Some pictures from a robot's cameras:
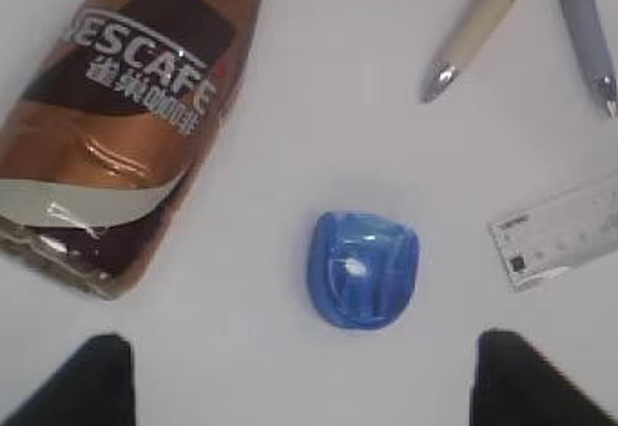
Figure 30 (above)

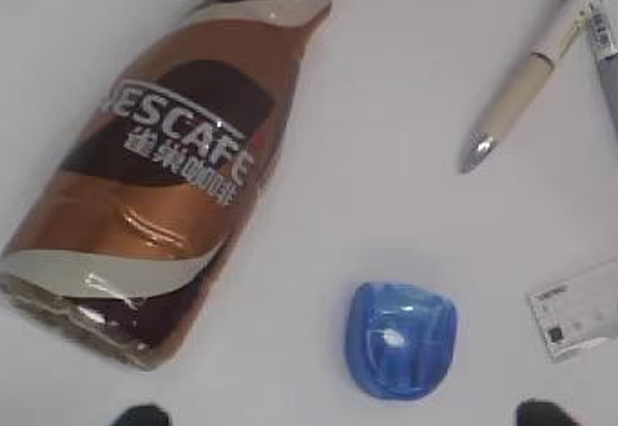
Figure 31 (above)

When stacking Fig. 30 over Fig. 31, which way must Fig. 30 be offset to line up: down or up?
down

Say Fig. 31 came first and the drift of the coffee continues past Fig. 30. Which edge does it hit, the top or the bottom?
the top

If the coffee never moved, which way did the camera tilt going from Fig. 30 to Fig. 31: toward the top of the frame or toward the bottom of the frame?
toward the top of the frame

